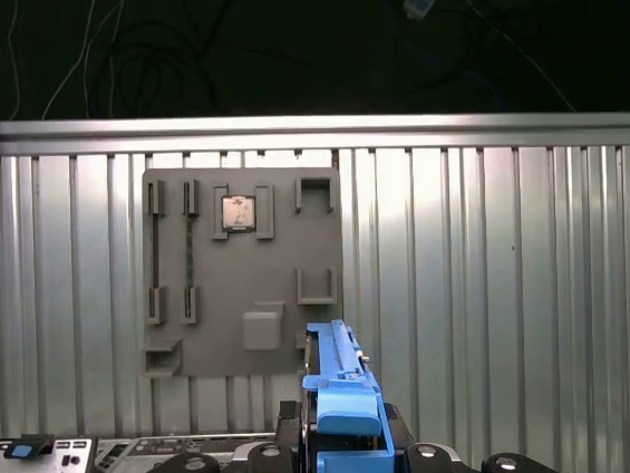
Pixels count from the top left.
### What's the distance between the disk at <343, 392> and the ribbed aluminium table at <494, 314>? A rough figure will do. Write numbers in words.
forty centimetres

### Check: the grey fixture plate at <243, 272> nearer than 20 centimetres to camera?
no

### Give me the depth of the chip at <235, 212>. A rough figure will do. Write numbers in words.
forty-six centimetres

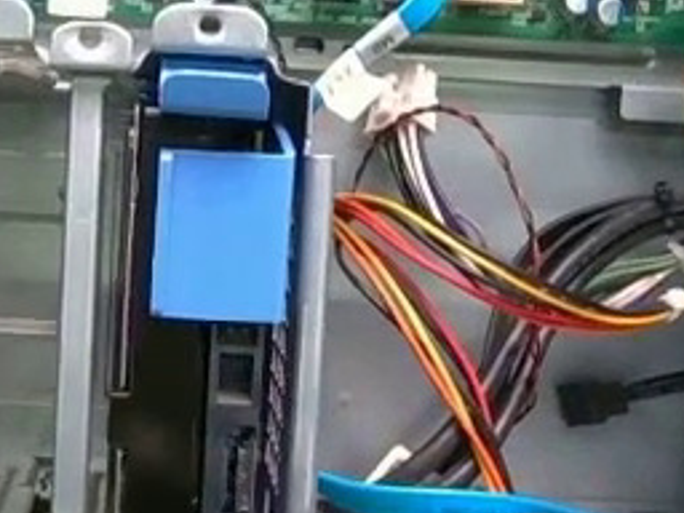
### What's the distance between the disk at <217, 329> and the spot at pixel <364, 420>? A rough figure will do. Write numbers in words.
seventeen centimetres

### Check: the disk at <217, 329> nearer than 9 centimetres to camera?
no

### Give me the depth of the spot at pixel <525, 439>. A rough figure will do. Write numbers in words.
thirty-four centimetres

